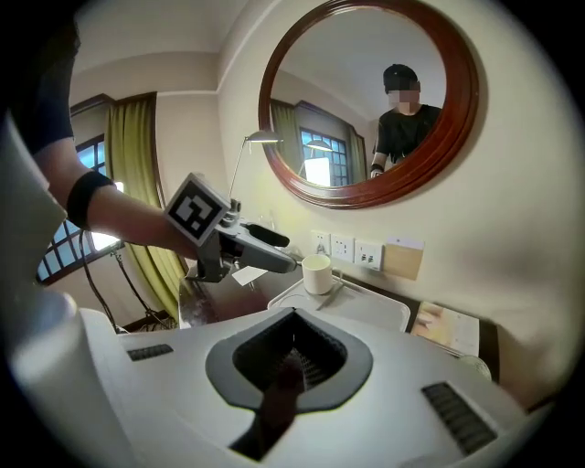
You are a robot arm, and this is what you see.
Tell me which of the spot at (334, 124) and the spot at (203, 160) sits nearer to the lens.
the spot at (334, 124)
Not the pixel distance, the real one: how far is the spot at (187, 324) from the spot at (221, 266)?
~37.4 centimeters
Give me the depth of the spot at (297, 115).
~41.8 centimeters
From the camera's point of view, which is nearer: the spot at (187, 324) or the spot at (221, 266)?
the spot at (221, 266)
